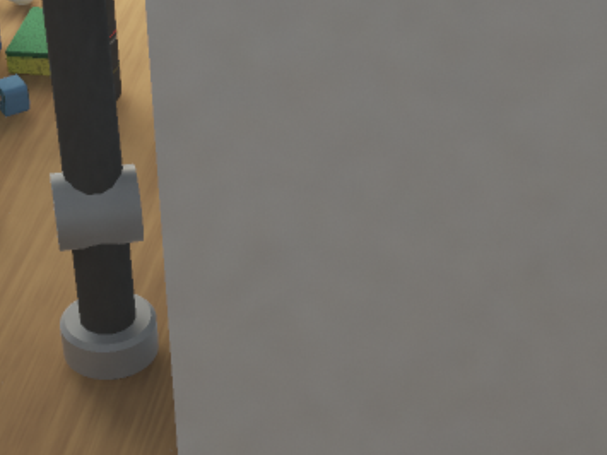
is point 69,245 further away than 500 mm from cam yes
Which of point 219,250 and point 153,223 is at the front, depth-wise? point 219,250
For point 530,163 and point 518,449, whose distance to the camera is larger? point 518,449
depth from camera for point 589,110 624 mm
